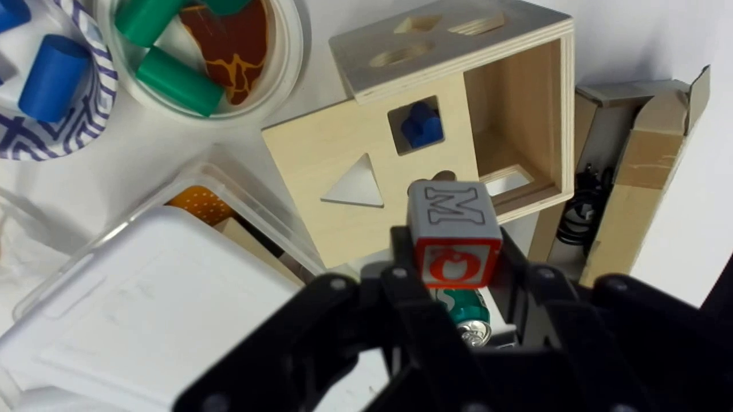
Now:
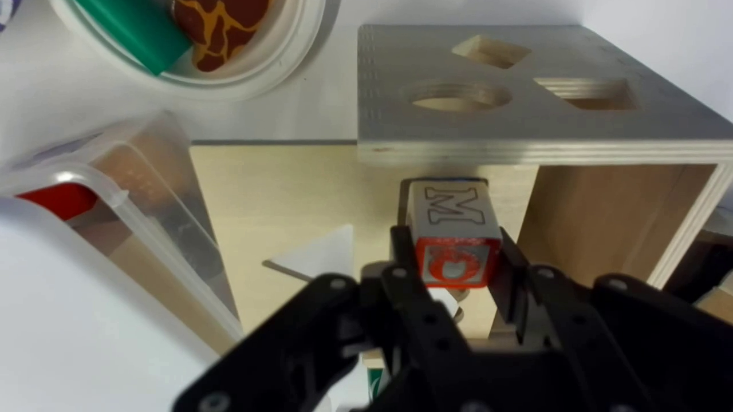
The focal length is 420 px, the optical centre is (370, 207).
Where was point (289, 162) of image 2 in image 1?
[319, 122]
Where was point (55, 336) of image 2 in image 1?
[201, 304]
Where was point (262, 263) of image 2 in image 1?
[320, 199]
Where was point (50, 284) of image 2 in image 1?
[194, 260]
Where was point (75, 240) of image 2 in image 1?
[204, 224]
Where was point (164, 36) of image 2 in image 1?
[207, 88]
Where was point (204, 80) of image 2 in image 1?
[238, 111]
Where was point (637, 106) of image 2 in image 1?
[509, 23]
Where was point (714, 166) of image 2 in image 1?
[559, 40]
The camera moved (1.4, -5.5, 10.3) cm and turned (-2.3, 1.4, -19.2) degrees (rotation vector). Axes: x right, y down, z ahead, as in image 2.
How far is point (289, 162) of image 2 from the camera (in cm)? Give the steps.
In image 1: (319, 122)
Lens distortion: small
With the camera's turn undone = (319, 122) rotated by (2.3, -1.4, 19.2) degrees = (342, 90)
Disparity in y = 90 − 162 = -72 px
Pixels from centre = 90 − 207 = -117 px
Depth = (focal length × move down − pixels from centre × move ahead) ÷ disparity = (420 × (-5.5) − (-117) × 10.3) ÷ (-72) = (-2310 − (-1205.1)) ÷ (-72) = -1104.9 ÷ (-72) = 15.3 cm
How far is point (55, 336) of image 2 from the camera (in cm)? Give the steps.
In image 1: (201, 304)
Lens distortion: small
With the camera's turn undone = (201, 304) rotated by (2.3, -1.4, 19.2) degrees = (170, 225)
Disparity in x = 170 − 55 = 115 px
Pixels from centre = 170 − 370 = -200 px
Depth = (focal length × move right − pixels from centre × move ahead) ÷ disparity = (420 × 1.4 − (-200) × 10.3) ÷ 115 = (588 − (-2060)) ÷ 115 = 2648 ÷ 115 = 23.0 cm
